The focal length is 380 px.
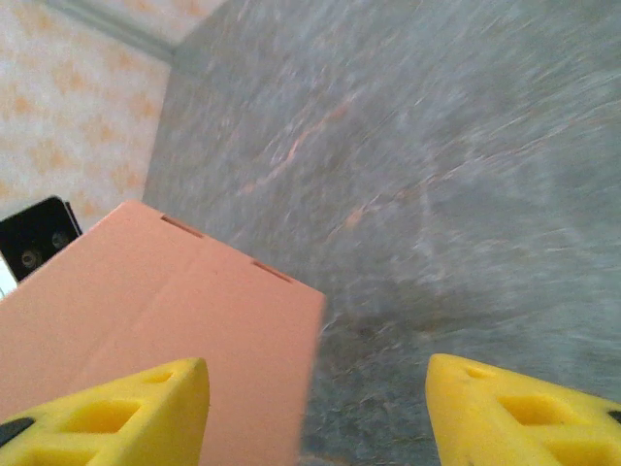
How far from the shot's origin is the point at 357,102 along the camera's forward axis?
30.8cm

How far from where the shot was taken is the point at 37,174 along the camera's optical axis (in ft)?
2.041

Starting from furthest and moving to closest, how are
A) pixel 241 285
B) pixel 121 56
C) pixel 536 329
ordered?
pixel 121 56, pixel 536 329, pixel 241 285

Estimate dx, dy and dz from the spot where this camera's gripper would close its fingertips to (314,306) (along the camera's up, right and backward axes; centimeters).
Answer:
(0.1, 0.0, -7.6)

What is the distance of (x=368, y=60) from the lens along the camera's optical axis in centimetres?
30.8

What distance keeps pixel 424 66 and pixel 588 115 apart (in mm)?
115

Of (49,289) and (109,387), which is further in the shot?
(49,289)

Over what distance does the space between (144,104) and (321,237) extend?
59.1 centimetres

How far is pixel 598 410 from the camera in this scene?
0.064 m

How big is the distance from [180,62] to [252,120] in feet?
1.160

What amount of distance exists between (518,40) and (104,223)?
0.775 ft

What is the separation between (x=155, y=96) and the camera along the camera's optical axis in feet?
2.435

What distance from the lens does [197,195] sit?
0.513 metres

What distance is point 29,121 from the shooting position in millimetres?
613

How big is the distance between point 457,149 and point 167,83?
0.694 meters

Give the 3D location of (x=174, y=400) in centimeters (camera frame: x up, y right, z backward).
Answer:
(-3.3, -2.8, -7.4)

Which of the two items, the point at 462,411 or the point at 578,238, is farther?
the point at 578,238

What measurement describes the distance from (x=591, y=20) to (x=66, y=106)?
734 mm

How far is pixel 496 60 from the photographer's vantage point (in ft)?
0.732

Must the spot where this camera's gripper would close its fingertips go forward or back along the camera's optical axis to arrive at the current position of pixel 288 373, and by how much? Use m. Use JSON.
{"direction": "forward", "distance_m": 0.045}

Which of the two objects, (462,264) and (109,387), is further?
(462,264)

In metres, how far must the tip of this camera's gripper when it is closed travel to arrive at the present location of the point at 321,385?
0.200

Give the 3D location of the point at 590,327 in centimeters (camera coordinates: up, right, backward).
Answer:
(-4.3, 12.1, -16.5)

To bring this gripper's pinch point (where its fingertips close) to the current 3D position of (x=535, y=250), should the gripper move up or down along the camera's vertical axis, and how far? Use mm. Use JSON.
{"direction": "up", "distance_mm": 25}

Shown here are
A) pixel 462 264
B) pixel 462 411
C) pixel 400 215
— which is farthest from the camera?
pixel 400 215

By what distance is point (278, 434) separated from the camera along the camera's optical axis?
121mm

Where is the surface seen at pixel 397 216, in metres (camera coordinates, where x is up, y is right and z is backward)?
(0.009, 0.056, -0.255)
